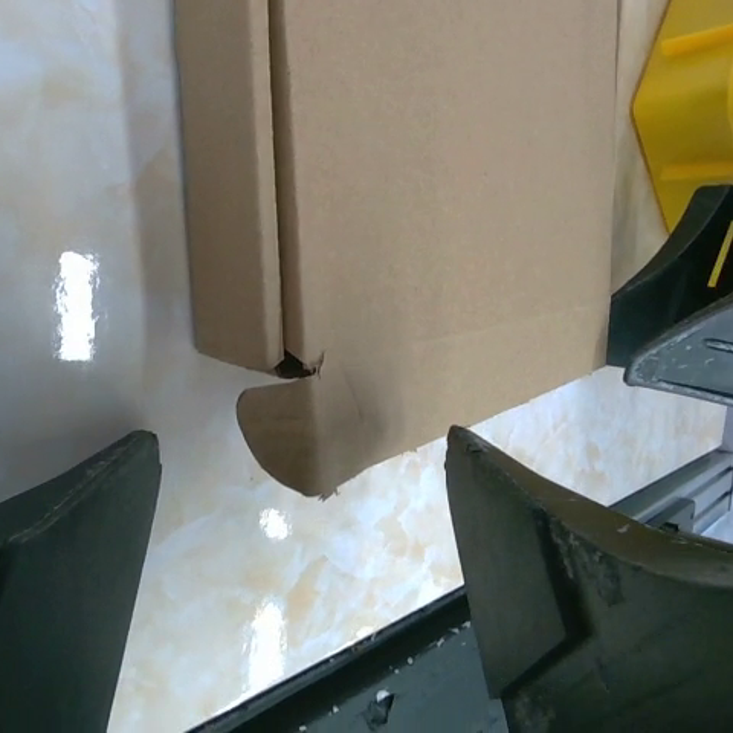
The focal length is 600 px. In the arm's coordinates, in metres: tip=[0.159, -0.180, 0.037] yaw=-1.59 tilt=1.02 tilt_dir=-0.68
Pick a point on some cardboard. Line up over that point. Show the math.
Cardboard: pixel (400, 161)
Going straight down, the gripper lands at: (298, 444)
Gap right in the picture: about 0.029 m
Gap up in the picture: about 0.071 m
Picture right, in the arm's axes = (cos(yaw), sin(yaw)) = (cos(-1.59), sin(-1.59)) = (-0.019, -1.000)
Picture up, in the arm's axes = (-sin(yaw), cos(yaw)) = (1.000, -0.019)
Move = gap right * picture right + gap up * picture up = 0.029 * (-0.019, -1.000) + 0.071 * (1.000, -0.019) = (0.070, -0.030) m
Goal = tip + move = (0.159, -0.180) + (0.070, -0.030) = (0.229, -0.210) m
Distance to move = sqrt(0.070^2 + (-0.030)^2) = 0.076 m
Lined up before the move (within 0.02 m)? 0.076 >= 0.02, so no
